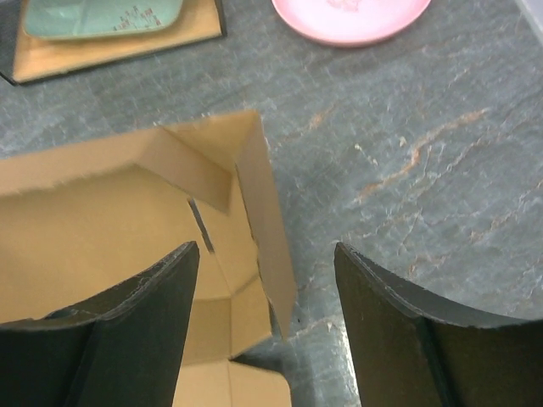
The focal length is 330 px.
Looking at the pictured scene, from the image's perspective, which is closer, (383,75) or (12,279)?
(12,279)

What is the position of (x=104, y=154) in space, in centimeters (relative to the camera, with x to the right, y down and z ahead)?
(-9.4, -2.8, 18.7)

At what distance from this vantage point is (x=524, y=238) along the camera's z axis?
308 mm

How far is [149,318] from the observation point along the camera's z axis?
0.09 m

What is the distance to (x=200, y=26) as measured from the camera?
1.391 feet

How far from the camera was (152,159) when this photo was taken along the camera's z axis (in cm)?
18.5

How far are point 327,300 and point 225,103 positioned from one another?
254 mm

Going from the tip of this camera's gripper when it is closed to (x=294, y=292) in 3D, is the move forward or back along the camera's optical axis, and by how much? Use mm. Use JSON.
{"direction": "forward", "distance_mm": 160}

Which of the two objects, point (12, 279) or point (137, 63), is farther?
point (137, 63)

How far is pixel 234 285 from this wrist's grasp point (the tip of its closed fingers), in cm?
18.2

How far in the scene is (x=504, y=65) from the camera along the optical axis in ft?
1.21

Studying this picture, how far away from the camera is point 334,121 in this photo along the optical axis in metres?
0.37

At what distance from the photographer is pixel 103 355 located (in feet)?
0.21

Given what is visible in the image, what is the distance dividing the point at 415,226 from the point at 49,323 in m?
0.32

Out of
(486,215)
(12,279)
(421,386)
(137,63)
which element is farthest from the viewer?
(137,63)

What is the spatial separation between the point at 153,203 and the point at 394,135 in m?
0.26

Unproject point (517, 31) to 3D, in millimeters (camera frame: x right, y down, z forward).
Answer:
(288, -201, 382)

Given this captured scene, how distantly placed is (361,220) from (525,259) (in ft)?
0.50

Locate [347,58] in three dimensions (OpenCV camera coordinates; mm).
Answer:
(94, -177, 398)

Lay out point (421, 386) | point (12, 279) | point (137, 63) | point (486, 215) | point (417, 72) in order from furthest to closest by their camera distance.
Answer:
point (137, 63), point (417, 72), point (486, 215), point (12, 279), point (421, 386)

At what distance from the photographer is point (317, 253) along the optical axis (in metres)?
0.33

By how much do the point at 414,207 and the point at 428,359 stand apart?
29.2 cm

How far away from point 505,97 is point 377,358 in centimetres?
38.3

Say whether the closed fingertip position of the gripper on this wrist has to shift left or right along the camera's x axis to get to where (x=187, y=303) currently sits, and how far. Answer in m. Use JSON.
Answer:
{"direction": "left", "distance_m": 0.031}

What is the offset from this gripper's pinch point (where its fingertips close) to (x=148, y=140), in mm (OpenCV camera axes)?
(-67, -57, 40)

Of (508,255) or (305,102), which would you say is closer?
(508,255)

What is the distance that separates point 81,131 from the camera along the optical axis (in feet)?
1.35
